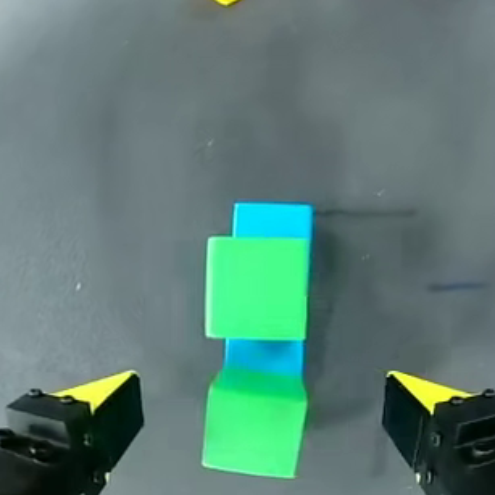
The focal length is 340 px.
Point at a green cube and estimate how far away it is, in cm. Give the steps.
Location: (255, 273)
Endpoints: (207, 287), (307, 290)
Apparent span = √((307 − 207)² + (290 − 287)²) = 100 px
Real span ≈ 2.9 cm
Distance from the camera = focal length × real span ÷ apparent span = 340 × 2.9 ÷ 100 = 9.9 cm
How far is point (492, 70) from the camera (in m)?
0.161
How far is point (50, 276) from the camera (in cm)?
16.0
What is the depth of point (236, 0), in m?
0.169
